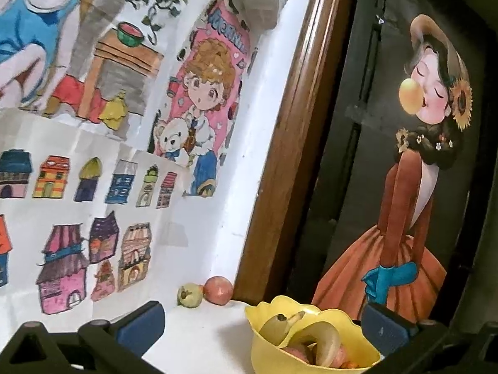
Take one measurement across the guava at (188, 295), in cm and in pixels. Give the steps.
Real span ~ 5.7 cm
Edge pixels: (176, 295), (203, 295)
Apparent span = 203 - 176 = 27 px
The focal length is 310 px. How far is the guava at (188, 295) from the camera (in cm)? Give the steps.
Distance from the camera = focal length * real span / apparent span = 310 * 5.7 / 27 = 65.4 cm
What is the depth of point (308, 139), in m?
0.725
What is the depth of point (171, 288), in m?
0.584
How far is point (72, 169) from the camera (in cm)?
28.7
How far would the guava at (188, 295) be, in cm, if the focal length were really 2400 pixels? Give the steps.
Distance from the camera = focal length * real span / apparent span = 2400 * 5.7 / 27 = 506.7 cm
